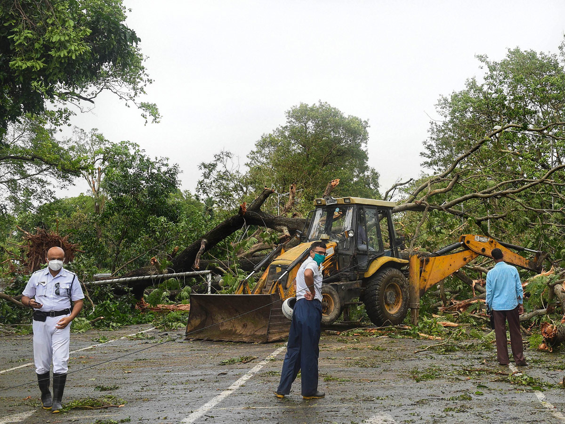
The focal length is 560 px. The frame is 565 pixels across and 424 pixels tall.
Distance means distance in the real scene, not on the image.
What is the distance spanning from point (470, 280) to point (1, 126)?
14946mm

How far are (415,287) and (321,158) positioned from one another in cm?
2796

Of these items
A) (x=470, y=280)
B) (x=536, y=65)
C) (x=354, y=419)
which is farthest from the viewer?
(x=536, y=65)

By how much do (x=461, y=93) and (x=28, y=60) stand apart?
2331 centimetres

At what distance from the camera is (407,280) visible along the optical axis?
1308 centimetres

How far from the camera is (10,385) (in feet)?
23.3

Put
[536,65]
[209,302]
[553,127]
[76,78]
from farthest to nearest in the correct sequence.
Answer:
[536,65]
[553,127]
[76,78]
[209,302]

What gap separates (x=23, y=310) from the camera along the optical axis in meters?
13.7

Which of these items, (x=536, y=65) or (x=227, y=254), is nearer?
(x=227, y=254)

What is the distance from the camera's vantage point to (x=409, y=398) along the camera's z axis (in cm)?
584

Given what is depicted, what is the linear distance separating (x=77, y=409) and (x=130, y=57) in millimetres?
15641

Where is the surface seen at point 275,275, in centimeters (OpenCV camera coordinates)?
(-14, 127, 1102)

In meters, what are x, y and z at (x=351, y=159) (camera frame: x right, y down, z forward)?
(5.22, -3.91, 41.78)

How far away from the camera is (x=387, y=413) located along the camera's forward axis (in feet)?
17.1

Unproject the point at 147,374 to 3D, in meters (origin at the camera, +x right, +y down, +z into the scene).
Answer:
(-1.86, 2.23, 7.64)

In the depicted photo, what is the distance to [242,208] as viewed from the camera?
14.0m

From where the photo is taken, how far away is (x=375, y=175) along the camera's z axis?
4416cm

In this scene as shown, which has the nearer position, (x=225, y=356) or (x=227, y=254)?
(x=225, y=356)

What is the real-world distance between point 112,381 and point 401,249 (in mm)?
8107

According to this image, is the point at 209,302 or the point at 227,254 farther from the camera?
the point at 227,254

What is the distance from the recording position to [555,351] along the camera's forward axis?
902cm

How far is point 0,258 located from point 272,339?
11.8 meters

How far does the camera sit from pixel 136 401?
592cm
